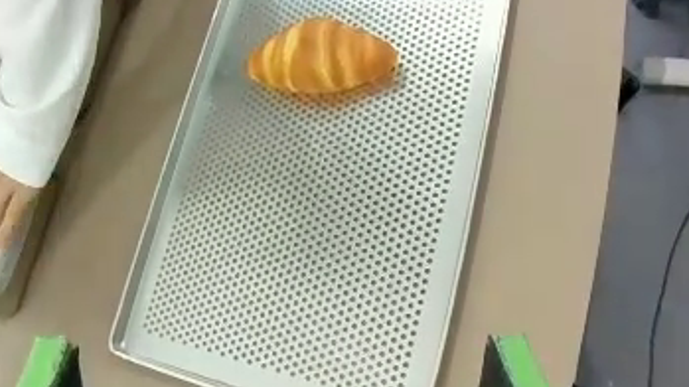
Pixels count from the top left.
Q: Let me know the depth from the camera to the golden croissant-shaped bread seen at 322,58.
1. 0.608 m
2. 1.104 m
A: 1
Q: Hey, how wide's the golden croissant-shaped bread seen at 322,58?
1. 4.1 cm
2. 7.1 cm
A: 2
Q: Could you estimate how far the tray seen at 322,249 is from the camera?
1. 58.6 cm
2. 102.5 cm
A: 1
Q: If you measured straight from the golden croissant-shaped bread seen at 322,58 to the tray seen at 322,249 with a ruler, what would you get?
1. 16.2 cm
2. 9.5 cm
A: 1
